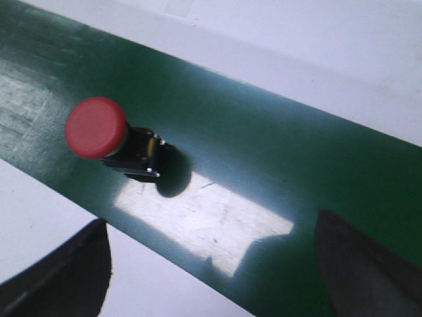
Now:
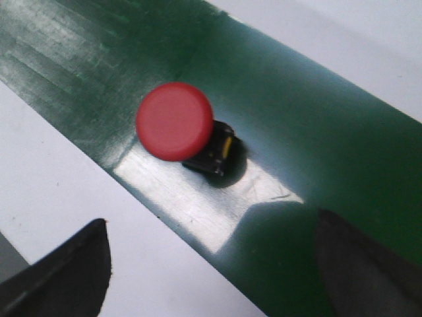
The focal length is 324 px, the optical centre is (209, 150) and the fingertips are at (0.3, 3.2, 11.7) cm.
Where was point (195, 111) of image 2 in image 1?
[110, 116]
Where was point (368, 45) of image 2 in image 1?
[282, 59]
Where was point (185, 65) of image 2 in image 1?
[117, 93]
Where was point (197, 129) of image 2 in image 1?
[113, 129]
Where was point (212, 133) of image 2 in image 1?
[127, 132]
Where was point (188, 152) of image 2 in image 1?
[108, 148]
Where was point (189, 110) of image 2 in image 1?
[105, 116]
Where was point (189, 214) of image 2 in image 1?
[135, 215]
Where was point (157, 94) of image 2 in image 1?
[79, 108]
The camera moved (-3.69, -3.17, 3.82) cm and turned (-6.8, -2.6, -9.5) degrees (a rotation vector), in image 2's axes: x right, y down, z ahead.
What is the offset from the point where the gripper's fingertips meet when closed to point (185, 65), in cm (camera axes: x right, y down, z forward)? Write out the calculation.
In image 1: (117, 93)
Lens distortion: small
With the camera's turn undone = (117, 93) rotated by (6.8, 2.6, 9.5) degrees = (144, 40)
Parallax in x = 144 - 185 = -41 px
Pixels from centre = 144 - 209 = -65 px
Depth = (focal length * move right - pixels from centre * move ahead) / parallax = (324 * (-3.69) - (-65) * 3.82) / (-41) = (-1195.56 - (-248.3)) / (-41) = -947.26 / (-41) = 23.1 cm
Right of the camera = (x - centre x) * depth / focal length = (185 - 209) * 23.1 / 324 = -1.7 cm
Down from the camera = (y - centre y) * depth / focal length = (65 - 150) * 23.1 / 324 = -6.1 cm
From the fingertips = (right, down, depth) - fingertips = (-1.7, -6.1, 23.1) - (0.3, 3.2, 11.7) = (-2.0, -9.3, 11.4) cm
Between the fingers? no
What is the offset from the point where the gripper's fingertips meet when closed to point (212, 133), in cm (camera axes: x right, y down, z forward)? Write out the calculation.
In image 1: (127, 132)
Lens distortion: small
With the camera's turn undone = (127, 132) rotated by (6.8, 2.6, 9.5) degrees = (149, 81)
Parallax in x = 149 - 212 = -63 px
Pixels from centre = 149 - 209 = -60 px
Depth = (focal length * move right - pixels from centre * move ahead) / parallax = (324 * (-3.69) - (-60) * 3.82) / (-63) = (-1195.56 - (-229.2)) / (-63) = -966.36 / (-63) = 15.3 cm
Right of the camera = (x - centre x) * depth / focal length = (212 - 209) * 15.3 / 324 = 0.1 cm
Down from the camera = (y - centre y) * depth / focal length = (133 - 150) * 15.3 / 324 = -0.8 cm
From the fingertips = (right, down, depth) - fingertips = (0.1, -0.8, 15.3) - (0.3, 3.2, 11.7) = (-0.2, -4.0, 3.6) cm
Between the fingers? no
